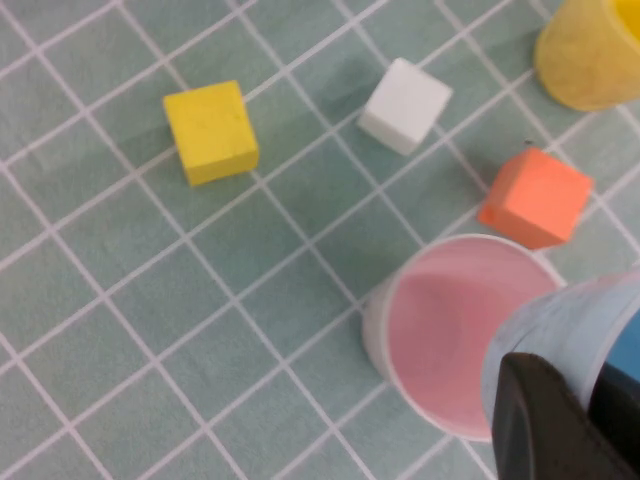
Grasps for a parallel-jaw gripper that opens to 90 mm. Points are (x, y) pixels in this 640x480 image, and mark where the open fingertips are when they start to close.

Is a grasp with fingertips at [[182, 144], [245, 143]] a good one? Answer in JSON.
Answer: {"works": false, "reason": "too_narrow"}

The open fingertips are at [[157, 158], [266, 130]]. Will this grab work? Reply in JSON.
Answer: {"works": true}

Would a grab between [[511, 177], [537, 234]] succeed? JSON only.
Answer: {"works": false, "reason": "too_narrow"}

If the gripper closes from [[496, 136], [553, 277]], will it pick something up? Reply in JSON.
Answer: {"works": true}

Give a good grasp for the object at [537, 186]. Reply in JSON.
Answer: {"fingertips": [[476, 179], [576, 231]]}

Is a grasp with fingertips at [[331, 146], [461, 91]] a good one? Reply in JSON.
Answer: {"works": true}

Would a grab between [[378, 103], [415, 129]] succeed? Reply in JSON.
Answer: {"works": false, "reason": "too_narrow"}

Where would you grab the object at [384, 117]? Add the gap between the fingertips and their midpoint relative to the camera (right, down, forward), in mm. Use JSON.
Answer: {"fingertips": [[354, 88], [440, 144]], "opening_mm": 57, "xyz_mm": [42, -73, 338]}

